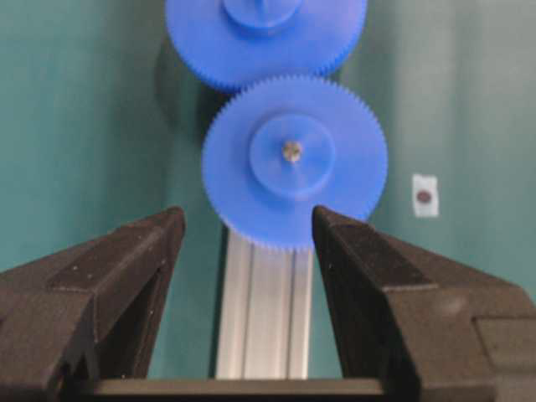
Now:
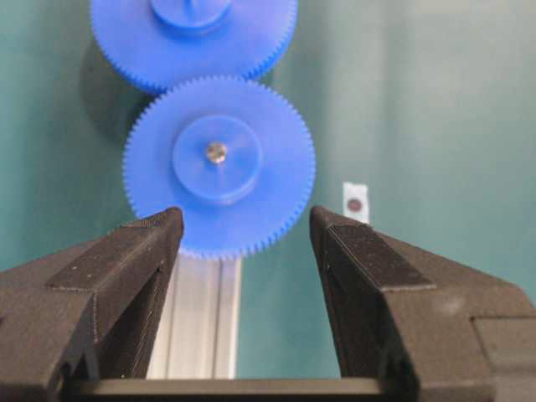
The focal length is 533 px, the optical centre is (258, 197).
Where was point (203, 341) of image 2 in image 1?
[277, 328]
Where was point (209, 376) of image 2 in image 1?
[284, 361]
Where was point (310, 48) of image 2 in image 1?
[377, 42]
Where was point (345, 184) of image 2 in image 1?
[415, 177]
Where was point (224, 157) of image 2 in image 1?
[299, 155]
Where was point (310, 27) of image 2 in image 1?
[376, 20]
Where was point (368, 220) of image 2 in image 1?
[437, 212]
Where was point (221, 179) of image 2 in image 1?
[296, 177]
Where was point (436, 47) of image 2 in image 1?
[506, 37]
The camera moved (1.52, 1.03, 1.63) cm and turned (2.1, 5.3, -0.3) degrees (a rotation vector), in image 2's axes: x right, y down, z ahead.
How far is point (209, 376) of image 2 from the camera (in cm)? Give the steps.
Same point in image 1: (284, 361)
Lens distortion: small
Corrected for the turn = (284, 361) rotated by (-2.1, -5.3, 0.3) degrees = (234, 383)
Shift in x = 234 - 209 = 25 px
Pixels from centre = 234 - 258 = -24 px
Depth = (focal length × move right - pixels from centre × move ahead) / shift = (533 × 1.52 - (-24) × 1.63) / 25 = (810.16 - (-39.12)) / 25 = 849.28 / 25 = 34.0 cm
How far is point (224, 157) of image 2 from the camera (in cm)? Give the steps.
Same point in image 1: (299, 155)
Lens distortion: small
Corrected for the turn = (299, 155) rotated by (-2.1, -5.3, 0.3) degrees = (250, 175)
Shift in x = 250 - 224 = 26 px
Pixels from centre = 250 - 258 = -8 px
Depth = (focal length × move right - pixels from centre × move ahead) / shift = (533 × 1.52 - (-8) × 1.63) / 26 = (810.16 - (-13.04)) / 26 = 823.2 / 26 = 31.7 cm
